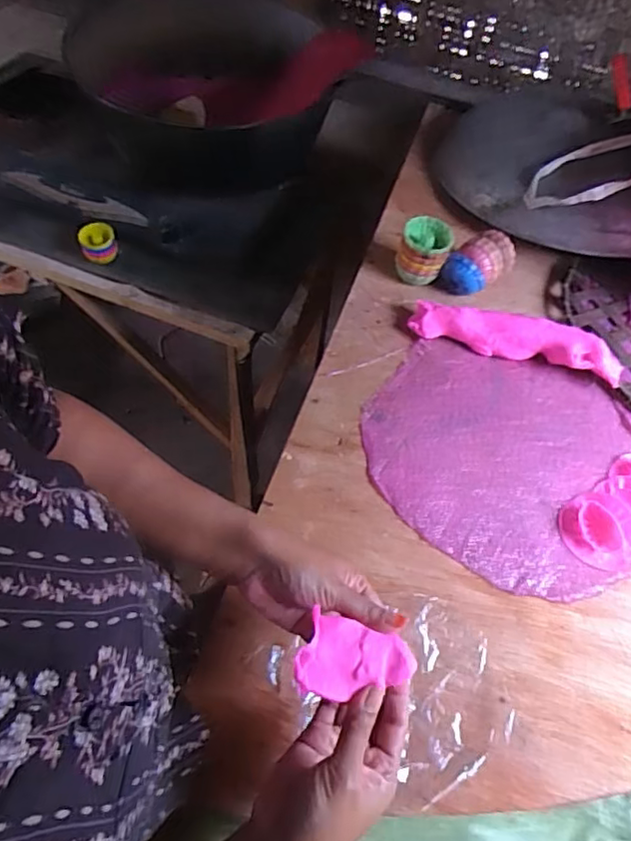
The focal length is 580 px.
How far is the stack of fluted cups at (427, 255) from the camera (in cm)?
75.2
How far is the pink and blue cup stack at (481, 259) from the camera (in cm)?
75.6
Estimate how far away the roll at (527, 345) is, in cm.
69.5
